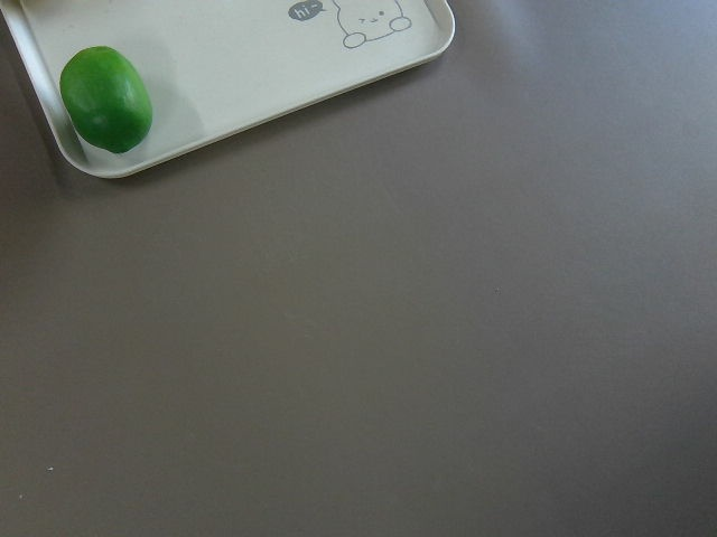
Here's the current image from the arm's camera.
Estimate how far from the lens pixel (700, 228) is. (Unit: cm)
40.5 centimetres
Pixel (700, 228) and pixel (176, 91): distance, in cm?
40.7 centimetres
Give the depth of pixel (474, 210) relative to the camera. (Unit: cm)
38.3 centimetres
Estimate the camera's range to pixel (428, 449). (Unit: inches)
13.5 inches
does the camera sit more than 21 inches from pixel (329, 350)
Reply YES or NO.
NO
